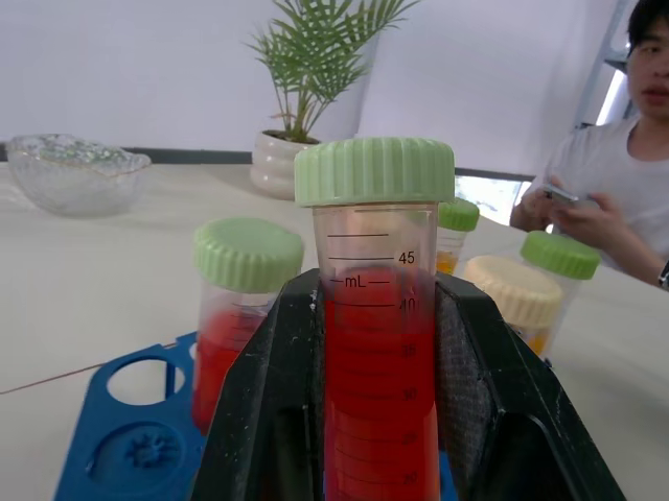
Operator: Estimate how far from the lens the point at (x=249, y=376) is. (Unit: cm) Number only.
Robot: 6.3
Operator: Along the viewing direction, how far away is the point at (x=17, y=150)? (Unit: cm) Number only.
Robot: 38.8
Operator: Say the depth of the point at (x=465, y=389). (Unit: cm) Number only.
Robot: 6.7
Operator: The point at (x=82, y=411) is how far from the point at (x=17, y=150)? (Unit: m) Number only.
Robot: 0.359
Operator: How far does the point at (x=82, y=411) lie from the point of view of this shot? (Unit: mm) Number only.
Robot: 144
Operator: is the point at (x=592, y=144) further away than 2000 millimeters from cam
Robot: No.
